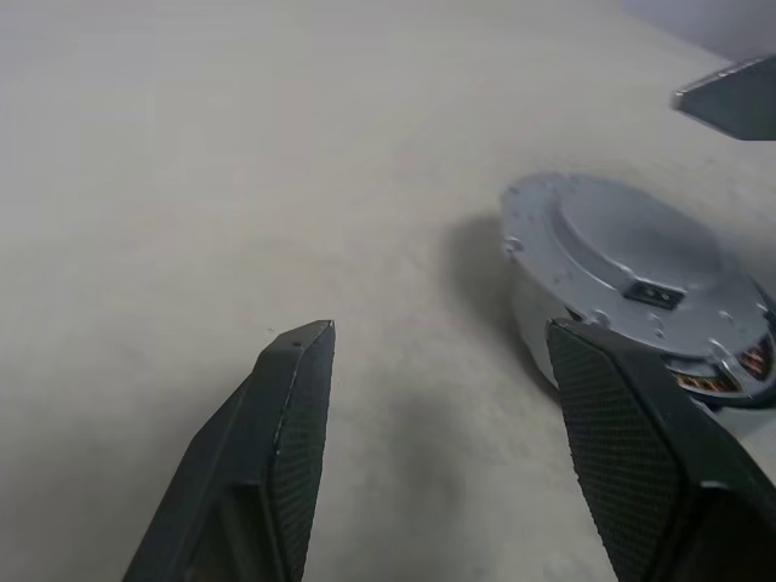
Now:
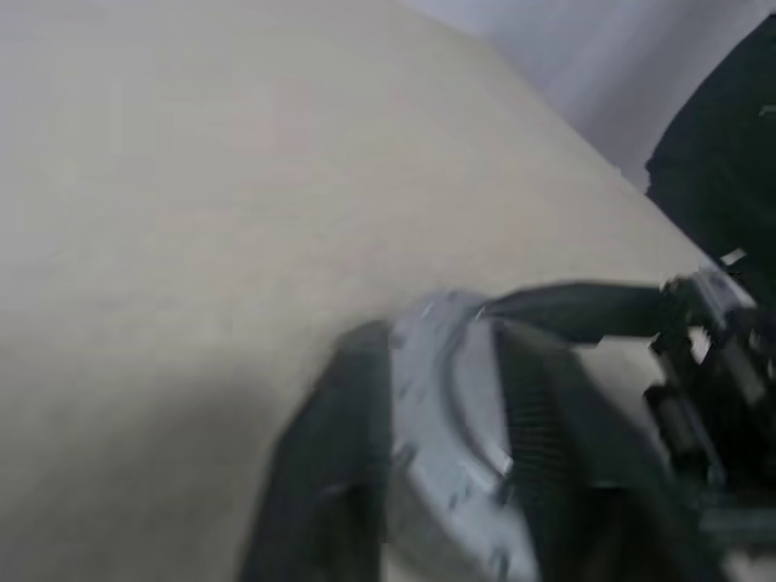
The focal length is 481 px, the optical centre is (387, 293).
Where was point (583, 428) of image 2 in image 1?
on the gripper
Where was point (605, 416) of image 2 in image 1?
on the gripper
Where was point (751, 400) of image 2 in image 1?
out of view
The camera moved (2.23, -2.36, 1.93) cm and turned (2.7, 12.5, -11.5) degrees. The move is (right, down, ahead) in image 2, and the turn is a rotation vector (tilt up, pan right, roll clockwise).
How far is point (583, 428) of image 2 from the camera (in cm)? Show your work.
Same point in image 1: it moves with the camera, so can't triangulate
Depth by eye ≈ 6.8 cm
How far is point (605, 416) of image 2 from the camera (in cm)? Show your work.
Same point in image 1: it moves with the camera, so can't triangulate
Depth by eye ≈ 7.1 cm
